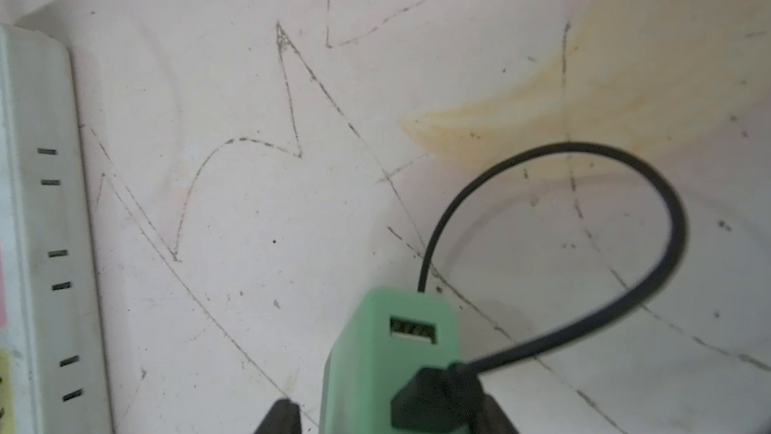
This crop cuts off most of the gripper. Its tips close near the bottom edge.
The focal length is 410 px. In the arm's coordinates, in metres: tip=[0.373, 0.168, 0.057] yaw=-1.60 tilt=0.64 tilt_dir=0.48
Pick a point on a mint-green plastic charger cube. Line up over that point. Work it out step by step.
Mint-green plastic charger cube: pixel (362, 396)
Going straight down, the gripper lands at: (381, 421)
Gap right in the picture ≈ 0.002 m
Gap up in the picture ≈ 0.010 m
Picture right, in the arm's axes = (cos(yaw), sin(yaw)) = (cos(-1.60), sin(-1.60)) = (-0.029, -1.000)
Picture up, in the arm's axes = (-sin(yaw), cos(yaw)) = (1.000, -0.029)
Move = gap right * picture right + gap up * picture up = 0.002 * (-0.029, -1.000) + 0.010 * (1.000, -0.029) = (0.010, -0.002) m
Target = tip + move = (0.373, 0.168) + (0.010, -0.002) = (0.383, 0.166) m
Distance to move = sqrt(0.010^2 + (-0.002)^2) = 0.010 m
Lined up before moving (within 0.02 m)? 0.010 < 0.02, so yes
